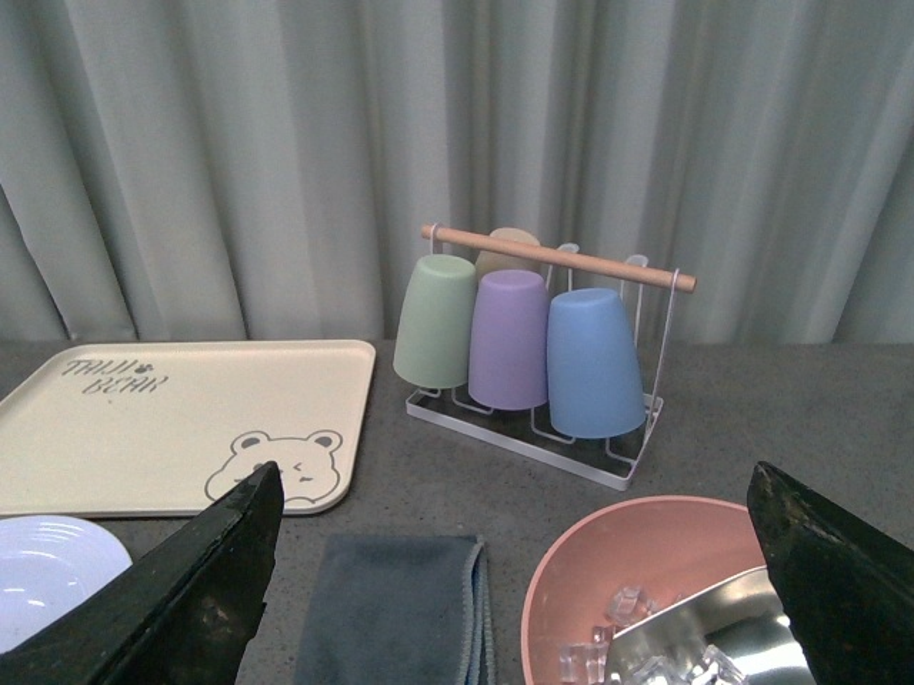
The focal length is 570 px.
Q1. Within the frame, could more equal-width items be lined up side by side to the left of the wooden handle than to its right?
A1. yes

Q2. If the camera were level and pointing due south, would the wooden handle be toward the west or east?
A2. west

